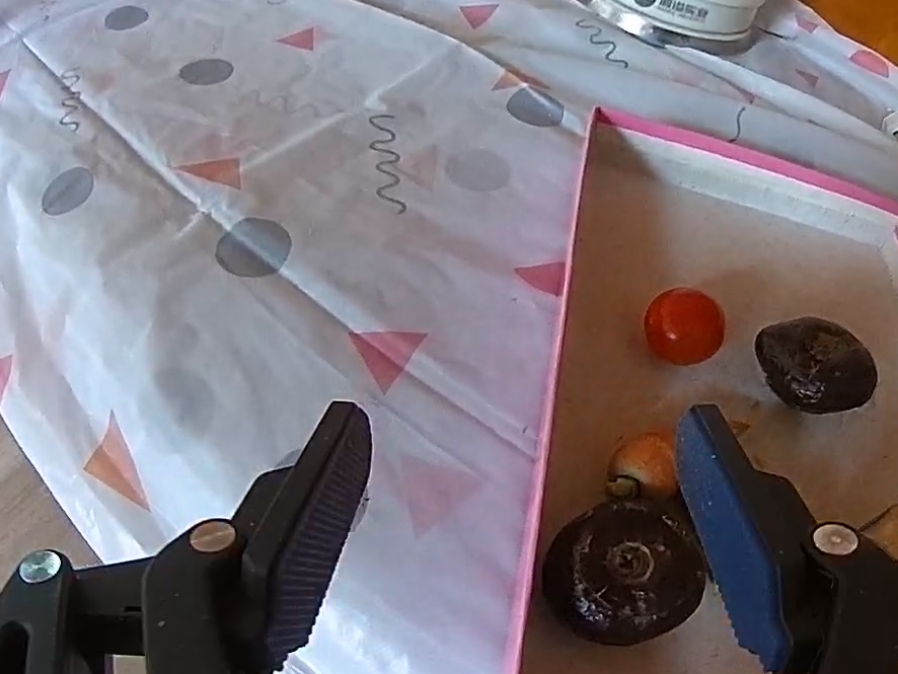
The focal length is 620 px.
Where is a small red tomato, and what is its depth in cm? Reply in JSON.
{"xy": [684, 324], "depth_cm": 21.2}
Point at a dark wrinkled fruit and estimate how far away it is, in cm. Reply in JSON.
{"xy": [816, 365], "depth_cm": 20.4}
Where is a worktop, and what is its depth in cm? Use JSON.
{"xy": [243, 172], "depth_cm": 25.1}
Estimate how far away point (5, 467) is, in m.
0.162
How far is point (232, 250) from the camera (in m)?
0.219
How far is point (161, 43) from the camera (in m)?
0.313
